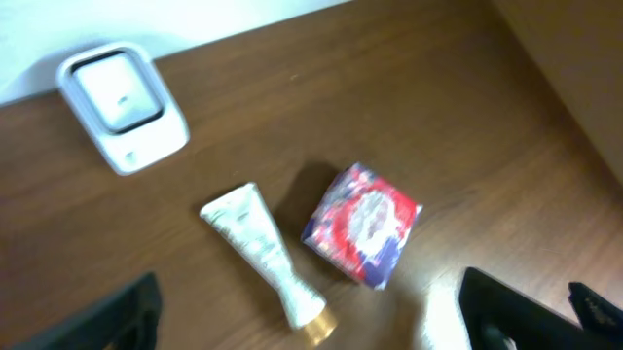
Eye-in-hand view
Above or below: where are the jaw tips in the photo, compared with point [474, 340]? above
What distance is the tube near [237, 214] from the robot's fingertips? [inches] 12.7 inches
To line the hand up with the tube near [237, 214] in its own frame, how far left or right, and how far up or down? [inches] left 3.7 inches and down 5.9 inches
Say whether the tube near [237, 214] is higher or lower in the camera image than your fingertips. higher
